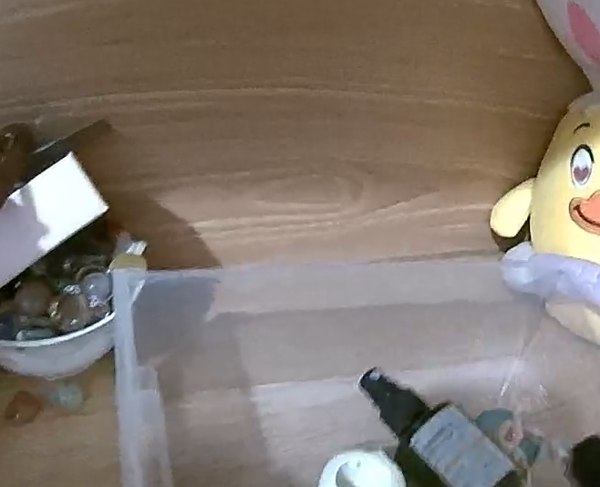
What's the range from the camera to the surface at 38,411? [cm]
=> The depth is 25.8 centimetres.
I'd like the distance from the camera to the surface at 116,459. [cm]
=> I'd say 24.2 centimetres.
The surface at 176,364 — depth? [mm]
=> Roughly 274 millimetres from the viewpoint.
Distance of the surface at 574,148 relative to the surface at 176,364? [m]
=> About 0.299 metres.
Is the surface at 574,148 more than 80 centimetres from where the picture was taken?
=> No.
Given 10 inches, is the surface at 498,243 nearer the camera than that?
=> No.
